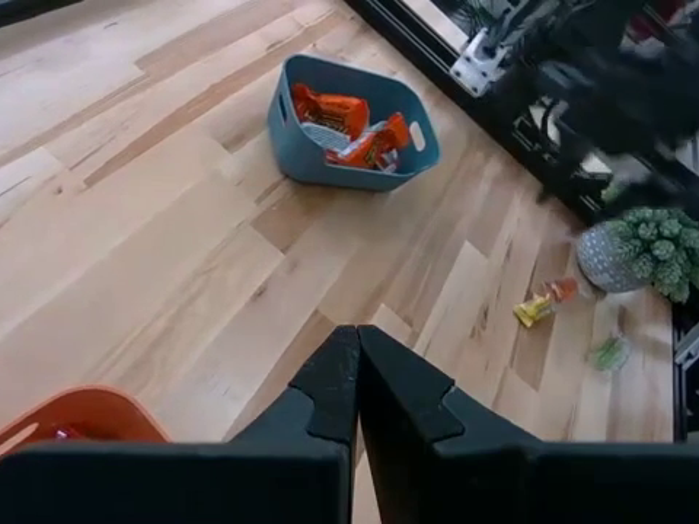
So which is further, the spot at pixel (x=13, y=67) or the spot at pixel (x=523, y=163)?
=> The spot at pixel (x=523, y=163)
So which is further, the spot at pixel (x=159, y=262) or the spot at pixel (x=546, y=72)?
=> The spot at pixel (x=546, y=72)
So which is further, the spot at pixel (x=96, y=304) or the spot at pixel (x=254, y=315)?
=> The spot at pixel (x=254, y=315)
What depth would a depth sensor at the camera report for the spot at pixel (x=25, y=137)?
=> Approximately 12.1 inches
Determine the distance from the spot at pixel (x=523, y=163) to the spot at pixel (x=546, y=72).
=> Approximately 4.7 inches
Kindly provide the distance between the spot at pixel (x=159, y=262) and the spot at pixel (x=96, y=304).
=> Approximately 2.0 inches
